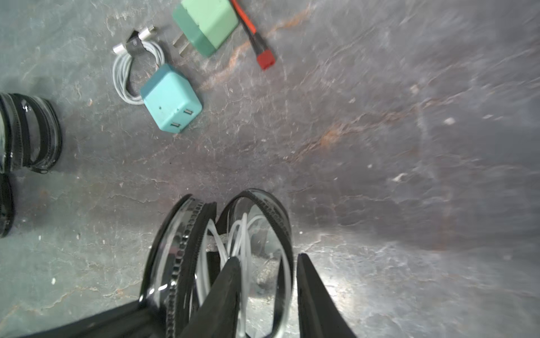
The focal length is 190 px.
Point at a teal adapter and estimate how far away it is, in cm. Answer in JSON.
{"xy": [173, 104], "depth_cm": 16.8}
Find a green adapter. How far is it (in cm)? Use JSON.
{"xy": [207, 20], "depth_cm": 16.0}
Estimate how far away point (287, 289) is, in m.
0.134
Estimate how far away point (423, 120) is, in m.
0.133
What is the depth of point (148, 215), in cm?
20.4
